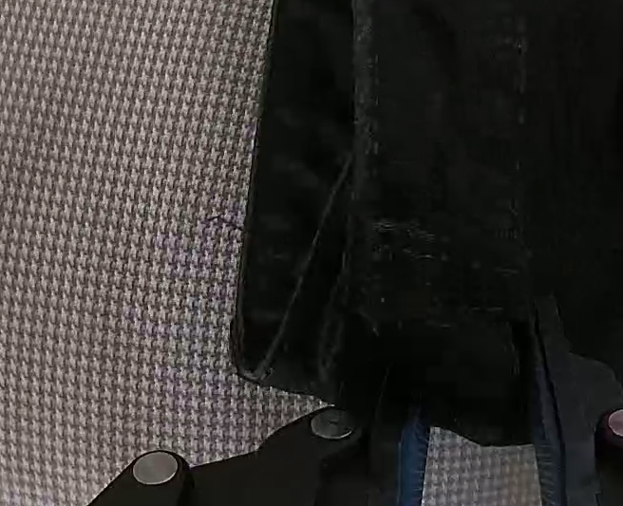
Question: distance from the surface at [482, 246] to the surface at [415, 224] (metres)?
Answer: 0.011 metres

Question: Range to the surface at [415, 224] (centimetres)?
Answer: 8.7 centimetres

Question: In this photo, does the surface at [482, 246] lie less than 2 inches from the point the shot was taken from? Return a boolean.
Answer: False

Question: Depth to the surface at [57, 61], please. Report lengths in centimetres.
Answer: 12.1 centimetres

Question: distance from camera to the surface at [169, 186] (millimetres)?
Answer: 126 millimetres

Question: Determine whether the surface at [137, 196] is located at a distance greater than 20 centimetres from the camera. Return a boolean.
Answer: False

